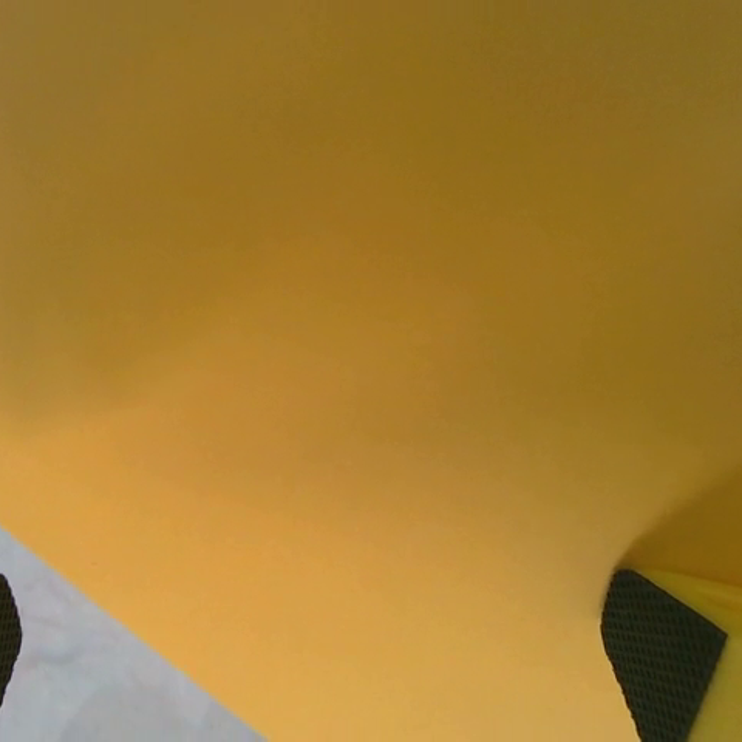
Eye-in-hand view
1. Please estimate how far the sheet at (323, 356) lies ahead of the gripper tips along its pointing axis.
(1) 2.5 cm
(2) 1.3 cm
2
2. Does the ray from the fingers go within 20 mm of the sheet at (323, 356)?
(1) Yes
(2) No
2
